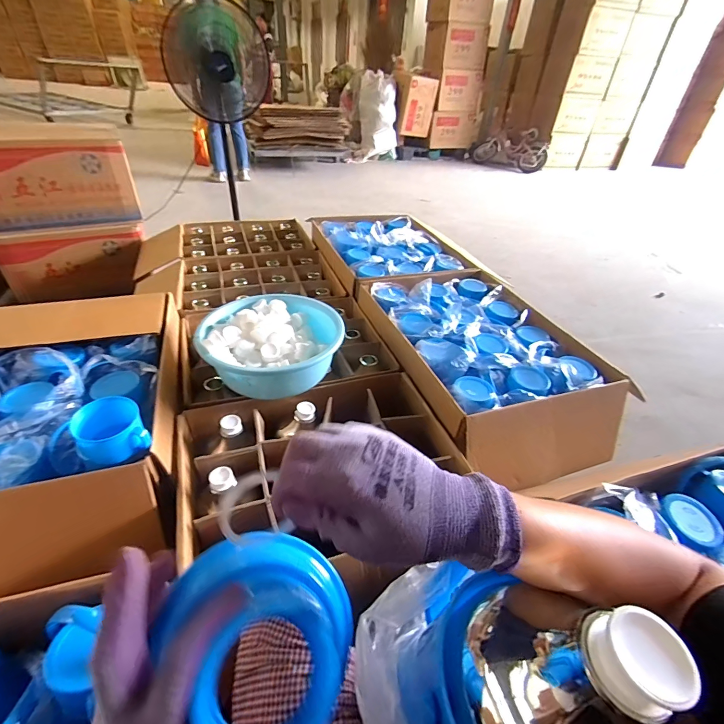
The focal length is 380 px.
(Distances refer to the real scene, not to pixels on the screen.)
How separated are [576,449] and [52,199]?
2282 millimetres

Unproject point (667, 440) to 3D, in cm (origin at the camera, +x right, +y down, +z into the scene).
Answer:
(115.9, 29.8, 142.6)

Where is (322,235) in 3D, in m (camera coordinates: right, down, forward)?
(-0.179, -0.568, 1.693)

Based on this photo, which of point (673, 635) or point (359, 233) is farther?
point (359, 233)

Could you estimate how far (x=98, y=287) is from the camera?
6.342 ft

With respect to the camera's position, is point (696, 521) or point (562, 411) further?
point (562, 411)

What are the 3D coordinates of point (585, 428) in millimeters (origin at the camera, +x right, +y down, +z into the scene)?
(595, 177, 1002)

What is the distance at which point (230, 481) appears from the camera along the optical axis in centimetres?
76.1

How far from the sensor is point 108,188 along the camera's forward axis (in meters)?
1.73

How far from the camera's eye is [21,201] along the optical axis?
64.04 inches

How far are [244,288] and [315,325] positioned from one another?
1.619 ft

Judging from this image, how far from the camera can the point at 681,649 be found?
19.4 cm

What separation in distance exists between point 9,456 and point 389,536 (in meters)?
0.82

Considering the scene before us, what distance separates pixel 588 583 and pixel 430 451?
2.190 feet

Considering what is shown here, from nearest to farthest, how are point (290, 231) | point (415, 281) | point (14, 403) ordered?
point (14, 403), point (415, 281), point (290, 231)

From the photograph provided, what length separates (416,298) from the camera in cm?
131.1

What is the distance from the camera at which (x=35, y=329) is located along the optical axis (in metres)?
1.04

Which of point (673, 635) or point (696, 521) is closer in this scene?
point (673, 635)

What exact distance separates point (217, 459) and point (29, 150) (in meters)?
1.69

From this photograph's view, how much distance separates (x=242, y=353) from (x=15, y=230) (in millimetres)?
1541

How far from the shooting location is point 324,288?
145.6 cm

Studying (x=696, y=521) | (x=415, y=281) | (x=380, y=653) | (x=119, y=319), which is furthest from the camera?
(x=415, y=281)

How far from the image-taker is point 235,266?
1590 millimetres
